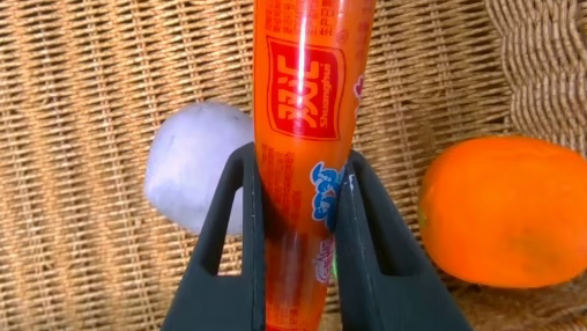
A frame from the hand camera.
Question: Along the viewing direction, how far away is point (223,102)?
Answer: 22.1 centimetres.

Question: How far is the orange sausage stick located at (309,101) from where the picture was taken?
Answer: It's about 9.2 centimetres away.

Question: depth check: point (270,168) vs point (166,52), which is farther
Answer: Point (166,52) lies farther out.

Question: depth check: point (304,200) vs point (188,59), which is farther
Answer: Point (188,59) is farther.

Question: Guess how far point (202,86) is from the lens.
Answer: Looks like 22.0 centimetres.

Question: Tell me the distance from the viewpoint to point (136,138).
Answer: That's 21.7 centimetres.

